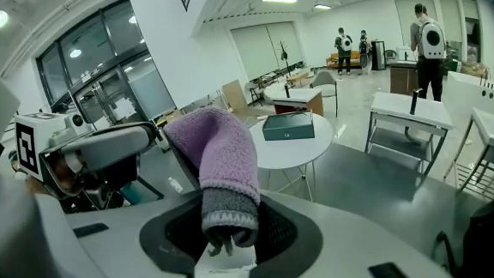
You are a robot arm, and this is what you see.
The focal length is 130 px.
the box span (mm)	242
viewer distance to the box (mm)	583
